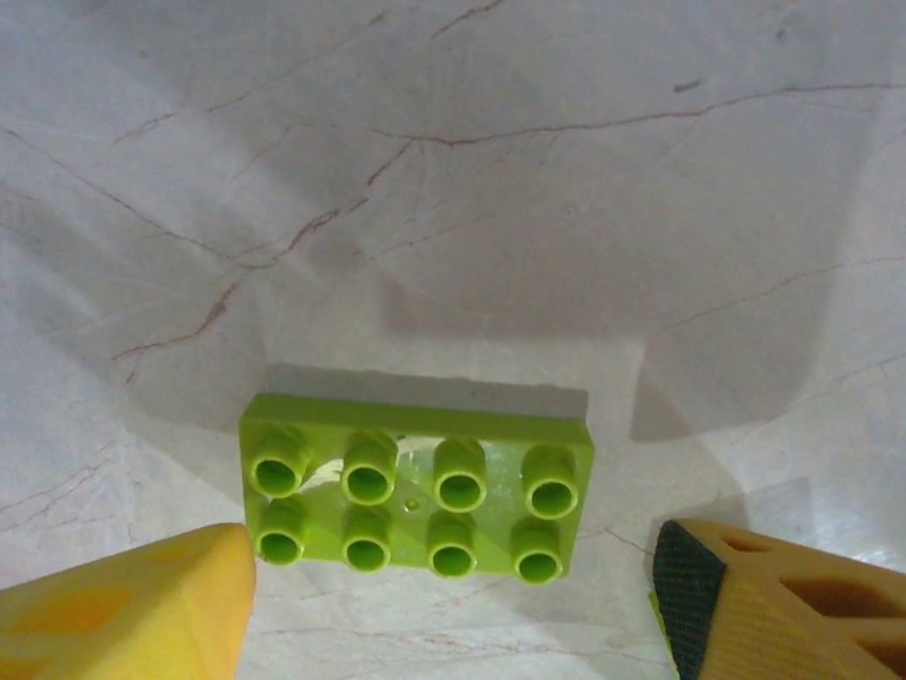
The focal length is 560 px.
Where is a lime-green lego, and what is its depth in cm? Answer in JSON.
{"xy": [370, 488], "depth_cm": 9.9}
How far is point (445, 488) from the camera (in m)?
0.099
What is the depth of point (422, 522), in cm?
10.4
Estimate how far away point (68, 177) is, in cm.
9.1
